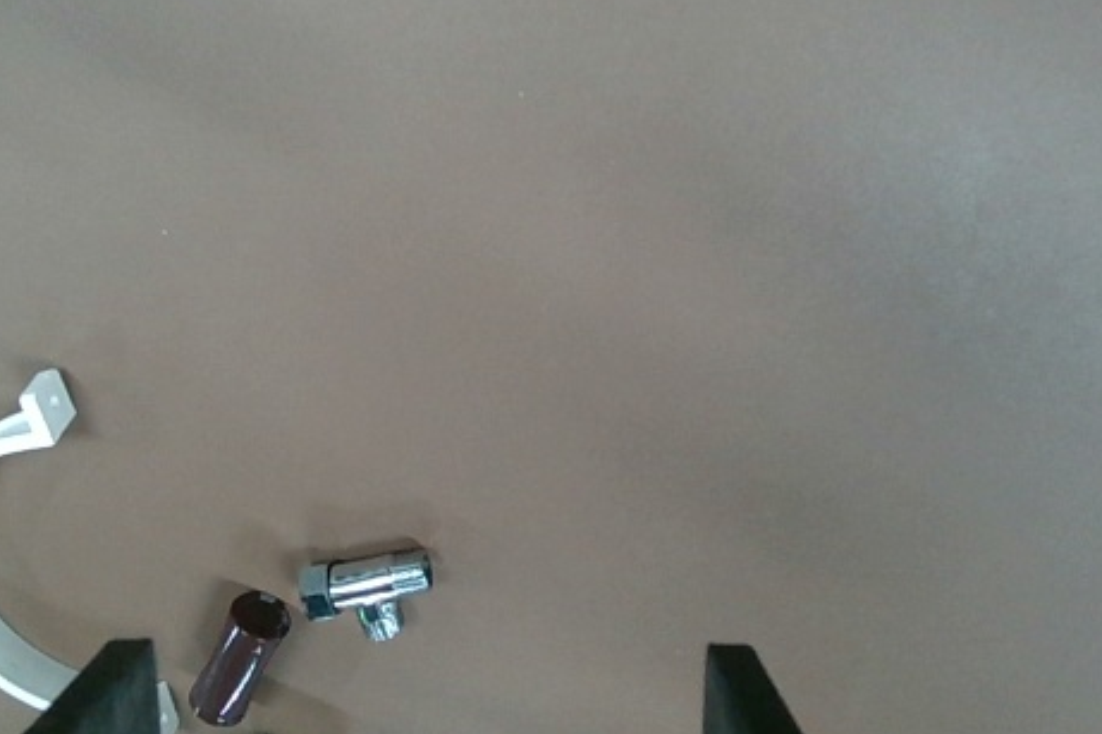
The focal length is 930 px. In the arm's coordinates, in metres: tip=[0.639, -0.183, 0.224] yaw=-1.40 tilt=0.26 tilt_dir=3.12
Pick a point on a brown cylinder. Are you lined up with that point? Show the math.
Brown cylinder: pixel (254, 632)
Going straight down, the gripper lands at: (490, 304)
Gap right in the picture ≈ -0.110 m
Gap up in the picture ≈ -0.150 m
Picture right, in the arm's axes = (cos(yaw), sin(yaw)) = (cos(-1.40), sin(-1.40)) = (0.170, -0.985)
Picture up, in the arm's axes = (-sin(yaw), cos(yaw)) = (0.985, 0.170)
Move = gap right × picture right + gap up × picture up = -0.110 × (0.170, -0.985) + (-0.150) × (0.985, 0.170) = (-0.166, 0.083) m
New position = tip + move = (0.639, -0.183) + (-0.166, 0.083) = (0.473, -0.100) m
Distance to move = √((-0.166)² + 0.083²) = 0.186 m
Lined up (within 0.02 m)? 0.186 ≥ 0.02, so no
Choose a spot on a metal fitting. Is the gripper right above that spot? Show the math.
Metal fitting: pixel (366, 586)
Going straight down, the gripper lands at: (490, 304)
Gap right in the picture ≈ -0.057 m
Gap up in the picture ≈ -0.126 m
Picture right, in the arm's axes = (cos(yaw), sin(yaw)) = (cos(-1.40), sin(-1.40)) = (0.170, -0.985)
Picture up, in the arm's axes = (-sin(yaw), cos(yaw)) = (0.985, 0.170)
Move = gap right × picture right + gap up × picture up = -0.057 × (0.170, -0.985) + (-0.126) × (0.985, 0.170) = (-0.134, 0.035) m
New position = tip + move = (0.639, -0.183) + (-0.134, 0.035) = (0.505, -0.148) m
Distance to move = √((-0.134)² + 0.035²) = 0.138 m
Lined up (within 0.02 m)? 0.138 ≥ 0.02, so no
